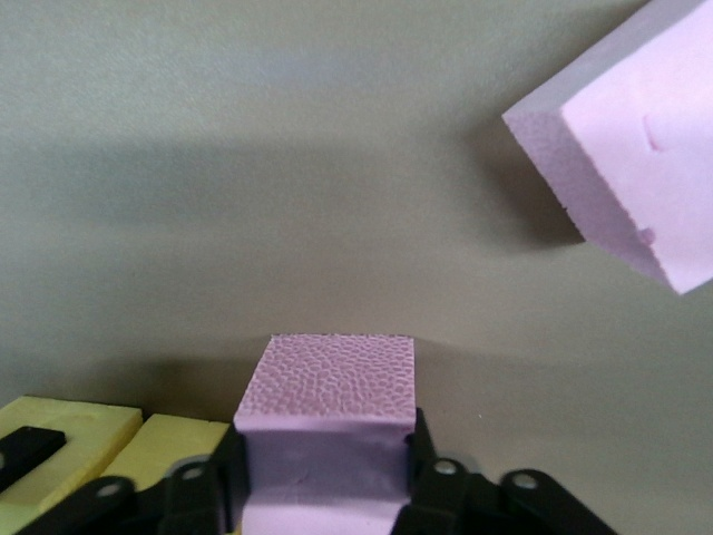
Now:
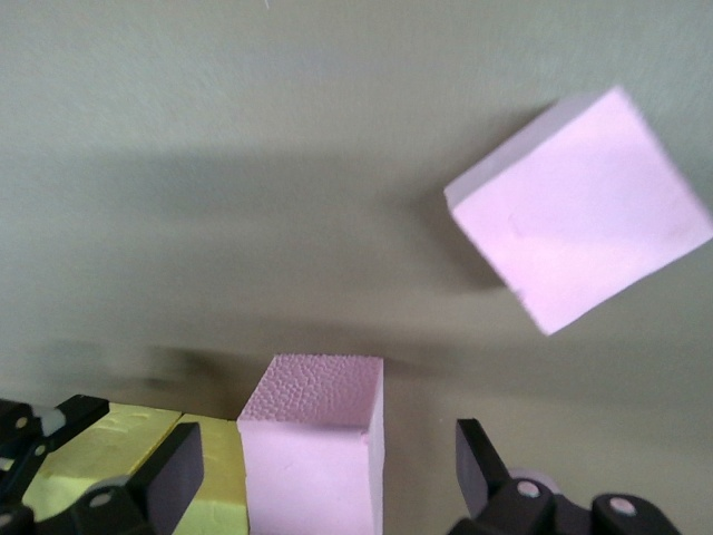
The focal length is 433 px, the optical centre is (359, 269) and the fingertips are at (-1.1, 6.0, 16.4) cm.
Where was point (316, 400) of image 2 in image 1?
[338, 387]
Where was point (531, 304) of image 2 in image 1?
[661, 250]
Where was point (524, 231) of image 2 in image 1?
[663, 140]
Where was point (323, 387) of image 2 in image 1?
[344, 371]
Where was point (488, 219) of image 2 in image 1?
[612, 120]
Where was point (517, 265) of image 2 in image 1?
[646, 192]
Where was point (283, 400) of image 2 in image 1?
[294, 388]
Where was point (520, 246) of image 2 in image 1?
[655, 163]
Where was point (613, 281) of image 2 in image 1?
out of view
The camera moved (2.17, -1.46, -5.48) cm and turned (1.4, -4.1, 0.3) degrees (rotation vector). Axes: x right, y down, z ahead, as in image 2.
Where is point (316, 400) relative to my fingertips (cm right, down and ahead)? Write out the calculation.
Match in image 1: (338, 387)
Lens distortion: small
Without the rotation = (338, 387) rotated by (-1.4, 4.1, -0.3) degrees = (370, 398)
Parallax in x = 370 − 316 = 54 px
Pixels from centre = 370 − 359 = 11 px
Depth = (focal length × move right − pixels from centre × move ahead) / parallax = (433 × 2.17 − 11 × (-5.48)) / 54 = (939.61 − (-60.28)) / 54 = 999.89 / 54 = 18.5 cm
Right of the camera = (x − centre x) × depth / focal length = (316 − 359) × 18.5 / 433 = -1.8 cm
Down from the camera = (y − centre y) × depth / focal length = (400 − 269) × 18.5 / 433 = 5.6 cm
From the fingertips = (right, down, depth) − fingertips = (-1.8, 5.6, 18.5) − (-1.1, 6.0, 16.4) = (-0.7, -0.4, 2.1) cm
Between the fingers? no
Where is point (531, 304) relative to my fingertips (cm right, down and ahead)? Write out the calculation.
Match in image 1: (661, 250)
Lens distortion: small
Without the rotation = (661, 250) rotated by (-1.4, 4.1, -0.3) degrees = (709, 258)
Parallax in x = 709 − 531 = 178 px
Pixels from centre = 709 − 359 = 350 px
Depth = (focal length × move right − pixels from centre × move ahead) / parallax = (433 × 2.17 − 350 × (-5.48)) / 178 = (939.61 − (-1918)) / 178 = 2857.61 / 178 = 16.1 cm
Right of the camera = (x − centre x) × depth / focal length = (531 − 359) × 16.1 / 433 = 6.4 cm
Down from the camera = (y − centre y) × depth / focal length = (304 − 269) × 16.1 / 433 = 1.3 cm
From the fingertips = (right, down, depth) − fingertips = (6.4, 1.3, 16.1) − (-1.1, 6.0, 16.4) = (7.5, -4.7, -0.3) cm
Between the fingers? no
